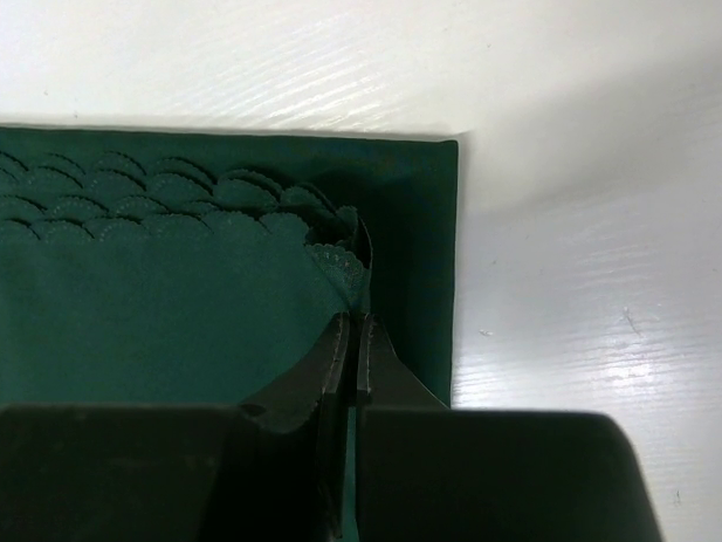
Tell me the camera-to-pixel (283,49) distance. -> 18.1 cm
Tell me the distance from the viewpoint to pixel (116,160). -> 20.8 cm
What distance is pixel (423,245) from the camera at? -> 18.8 cm
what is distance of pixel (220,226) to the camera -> 20.2 cm
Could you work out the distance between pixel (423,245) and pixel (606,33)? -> 9.9 cm
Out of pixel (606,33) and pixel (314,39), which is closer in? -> pixel (606,33)
